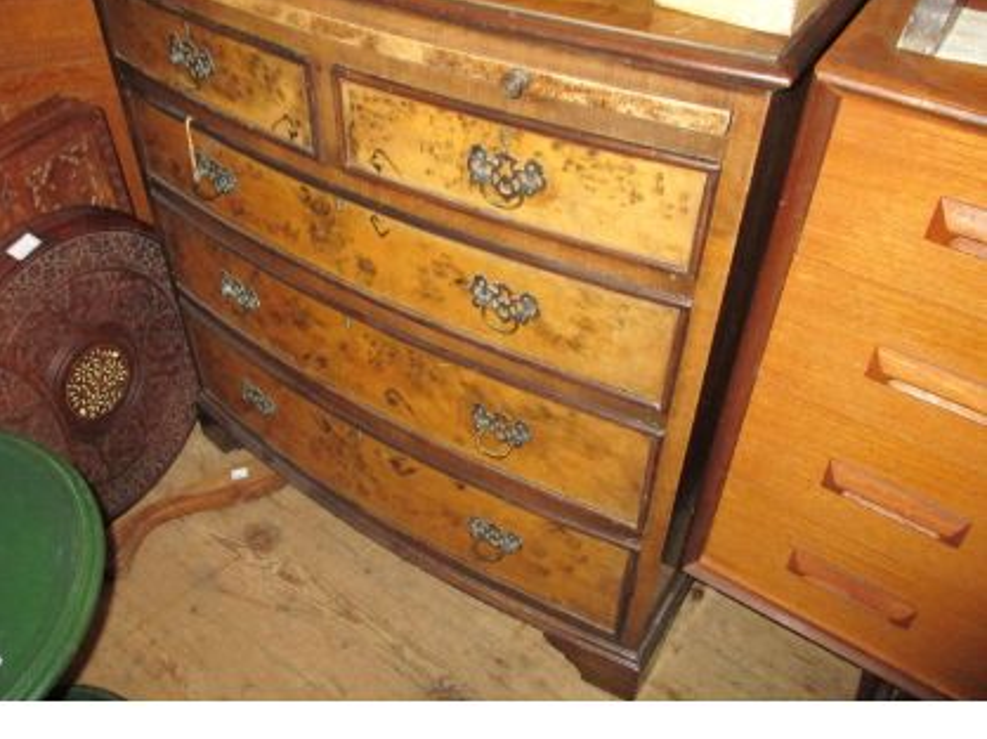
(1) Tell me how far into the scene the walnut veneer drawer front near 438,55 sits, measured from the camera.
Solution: about 1.09 meters
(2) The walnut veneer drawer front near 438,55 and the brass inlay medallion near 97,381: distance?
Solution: about 0.82 meters
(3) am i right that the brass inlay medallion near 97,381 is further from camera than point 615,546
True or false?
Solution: true
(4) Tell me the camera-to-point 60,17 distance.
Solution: about 1.75 meters
